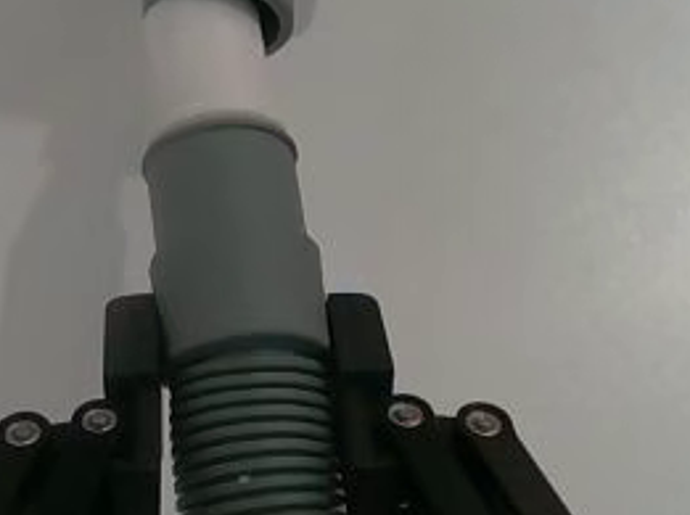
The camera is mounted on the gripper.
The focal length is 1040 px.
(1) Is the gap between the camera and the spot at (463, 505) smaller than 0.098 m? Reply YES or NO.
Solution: NO
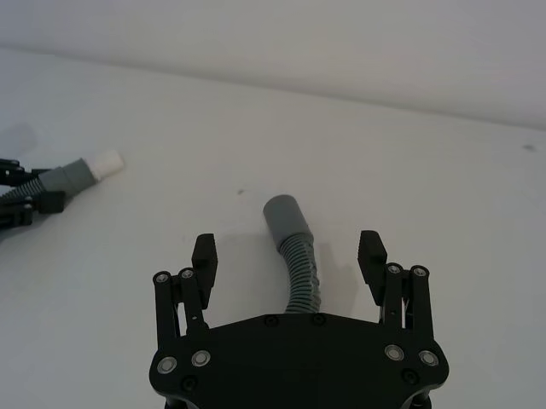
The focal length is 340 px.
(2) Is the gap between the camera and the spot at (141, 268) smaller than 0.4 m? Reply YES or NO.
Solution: YES
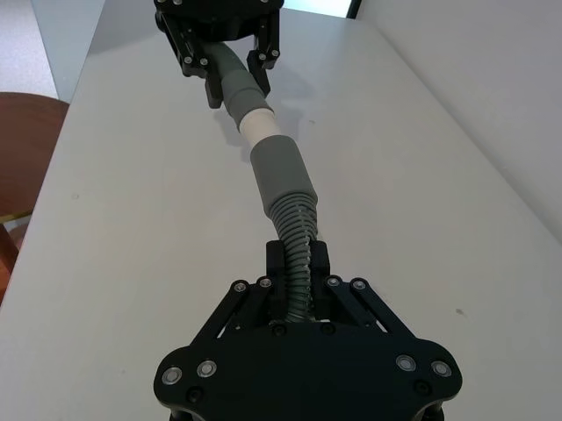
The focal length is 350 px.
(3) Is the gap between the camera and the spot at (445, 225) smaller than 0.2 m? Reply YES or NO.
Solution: NO
